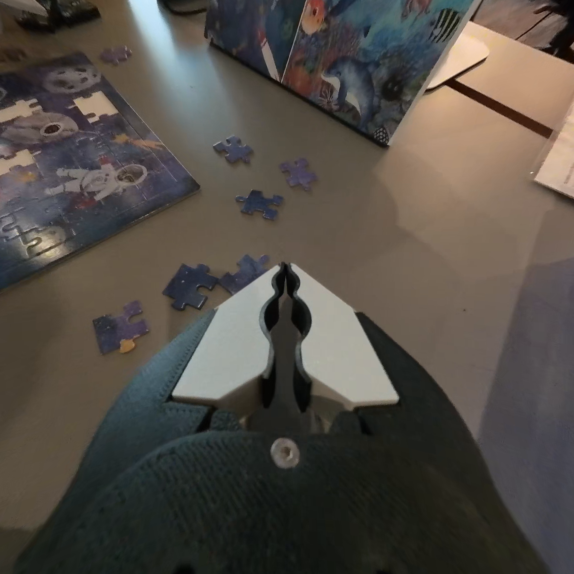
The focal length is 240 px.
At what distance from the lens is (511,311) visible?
17.2 centimetres

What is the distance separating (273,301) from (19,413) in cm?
16.9

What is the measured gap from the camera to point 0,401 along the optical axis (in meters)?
0.143

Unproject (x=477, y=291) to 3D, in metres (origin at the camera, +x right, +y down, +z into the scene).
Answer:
(0.141, 0.003, 0.179)

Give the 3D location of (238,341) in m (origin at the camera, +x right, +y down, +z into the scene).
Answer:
(-0.016, 0.018, 0.082)

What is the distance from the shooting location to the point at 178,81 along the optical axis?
0.942 ft

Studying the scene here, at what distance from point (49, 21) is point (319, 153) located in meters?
0.420

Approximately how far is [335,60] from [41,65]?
356 millimetres

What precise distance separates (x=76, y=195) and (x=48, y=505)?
219 mm

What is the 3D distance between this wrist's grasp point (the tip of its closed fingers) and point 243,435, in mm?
110

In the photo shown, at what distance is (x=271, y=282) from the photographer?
112mm

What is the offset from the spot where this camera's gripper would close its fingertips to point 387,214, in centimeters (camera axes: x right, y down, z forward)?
(8.7, -4.8, 5.5)

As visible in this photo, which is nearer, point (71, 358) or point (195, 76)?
point (71, 358)

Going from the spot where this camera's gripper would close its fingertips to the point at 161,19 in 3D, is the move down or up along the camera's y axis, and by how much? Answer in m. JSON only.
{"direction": "up", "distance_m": 0.377}

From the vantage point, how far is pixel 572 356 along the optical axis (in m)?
0.160

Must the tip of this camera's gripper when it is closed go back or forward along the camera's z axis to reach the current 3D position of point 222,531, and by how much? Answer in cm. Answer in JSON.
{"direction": "back", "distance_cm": 11.2}

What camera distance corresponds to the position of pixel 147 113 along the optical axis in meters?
0.260

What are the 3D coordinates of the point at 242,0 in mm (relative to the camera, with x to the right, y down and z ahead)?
(-51, -328, 276)

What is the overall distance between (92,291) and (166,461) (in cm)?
17.3

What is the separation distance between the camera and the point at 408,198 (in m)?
0.216

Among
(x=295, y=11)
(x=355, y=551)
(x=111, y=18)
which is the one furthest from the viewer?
(x=111, y=18)

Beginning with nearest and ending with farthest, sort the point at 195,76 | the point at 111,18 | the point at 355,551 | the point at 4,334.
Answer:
the point at 355,551, the point at 4,334, the point at 195,76, the point at 111,18

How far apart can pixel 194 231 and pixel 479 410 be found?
233 mm

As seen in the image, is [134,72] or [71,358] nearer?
[71,358]

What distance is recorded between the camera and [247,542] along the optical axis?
0.128 feet

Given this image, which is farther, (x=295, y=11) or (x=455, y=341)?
(x=295, y=11)

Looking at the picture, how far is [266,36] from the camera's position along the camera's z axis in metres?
0.273
